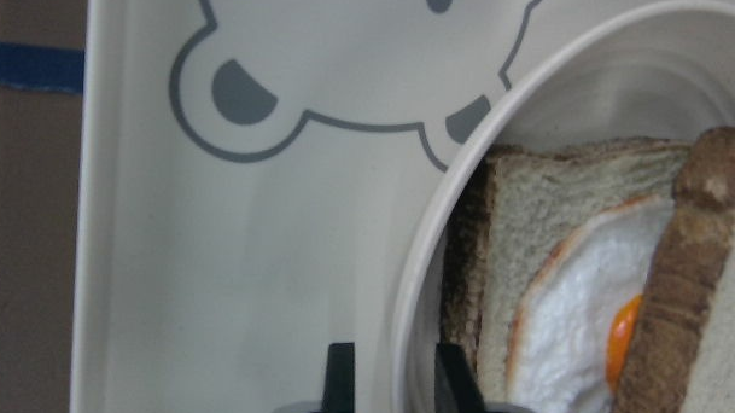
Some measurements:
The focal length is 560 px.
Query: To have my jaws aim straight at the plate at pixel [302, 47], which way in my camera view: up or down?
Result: Shift up.
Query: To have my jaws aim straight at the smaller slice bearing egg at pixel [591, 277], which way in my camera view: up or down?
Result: Shift up.
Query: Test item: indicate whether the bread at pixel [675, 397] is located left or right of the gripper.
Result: Should be right.
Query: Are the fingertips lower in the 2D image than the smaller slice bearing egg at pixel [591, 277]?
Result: Yes.
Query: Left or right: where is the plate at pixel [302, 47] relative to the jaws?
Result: It's left for the plate at pixel [302, 47].
